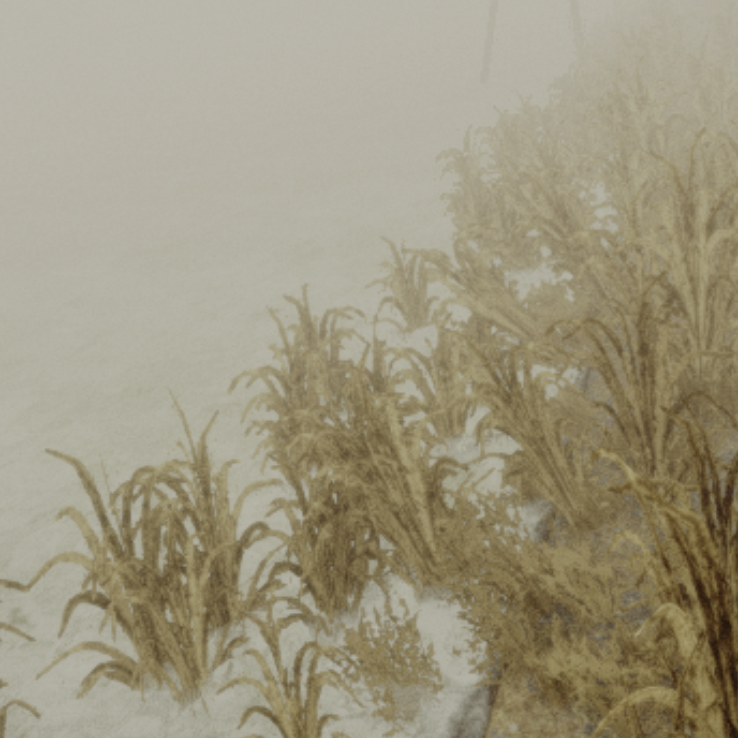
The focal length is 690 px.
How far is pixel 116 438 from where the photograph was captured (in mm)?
8530

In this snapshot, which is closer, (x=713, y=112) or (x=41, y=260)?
(x=713, y=112)

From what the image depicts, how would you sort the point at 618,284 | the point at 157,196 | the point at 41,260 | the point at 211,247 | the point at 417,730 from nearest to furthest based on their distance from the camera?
1. the point at 417,730
2. the point at 618,284
3. the point at 211,247
4. the point at 41,260
5. the point at 157,196

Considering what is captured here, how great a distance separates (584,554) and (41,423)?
7.58 metres

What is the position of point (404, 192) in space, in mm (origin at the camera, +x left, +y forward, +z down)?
(-820, 16676, -4423)

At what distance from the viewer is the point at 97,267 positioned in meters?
16.9

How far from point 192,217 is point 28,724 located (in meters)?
16.6

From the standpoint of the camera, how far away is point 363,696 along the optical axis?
482 centimetres

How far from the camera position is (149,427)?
869 cm

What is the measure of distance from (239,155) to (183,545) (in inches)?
1007

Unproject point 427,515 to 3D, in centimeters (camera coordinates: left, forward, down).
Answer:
(-35, 478, 93)

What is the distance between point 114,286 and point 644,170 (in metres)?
11.4

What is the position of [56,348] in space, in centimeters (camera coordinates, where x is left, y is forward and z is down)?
(573, 1200, -40)

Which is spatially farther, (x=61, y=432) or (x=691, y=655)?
(x=61, y=432)

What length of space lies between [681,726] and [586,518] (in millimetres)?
2602

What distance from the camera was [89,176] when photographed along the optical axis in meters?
32.7

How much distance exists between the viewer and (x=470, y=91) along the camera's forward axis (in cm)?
2895

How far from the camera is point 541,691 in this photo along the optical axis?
3.99 metres

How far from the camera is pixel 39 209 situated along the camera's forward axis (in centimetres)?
2698

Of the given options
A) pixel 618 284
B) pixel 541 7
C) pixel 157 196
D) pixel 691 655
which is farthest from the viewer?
pixel 541 7

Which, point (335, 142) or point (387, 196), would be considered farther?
point (335, 142)
